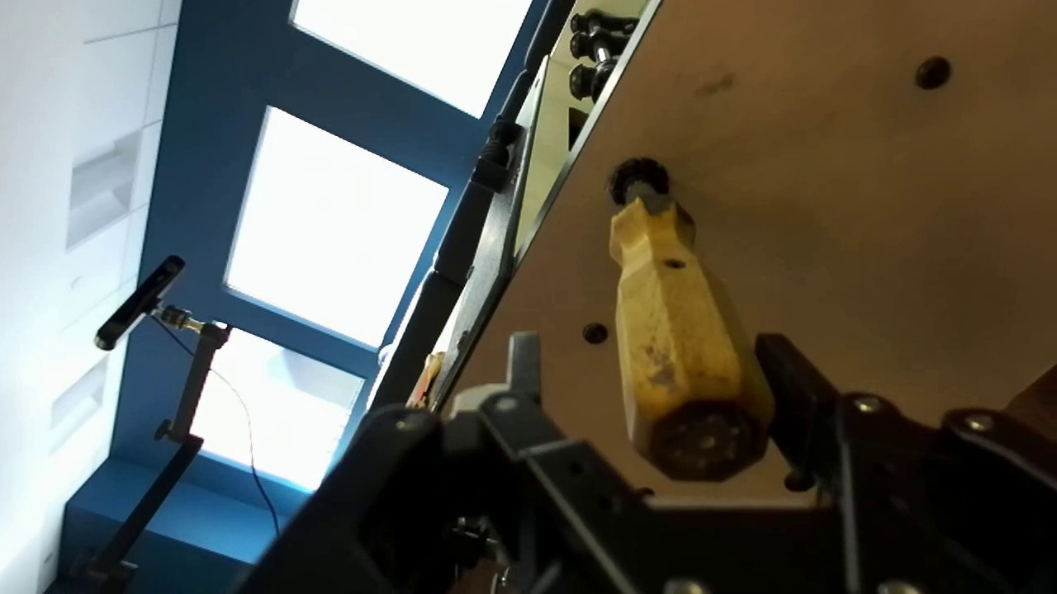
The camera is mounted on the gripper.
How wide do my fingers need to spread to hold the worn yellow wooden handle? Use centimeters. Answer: 3.4 cm
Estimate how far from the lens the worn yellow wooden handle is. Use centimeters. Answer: 15.0 cm
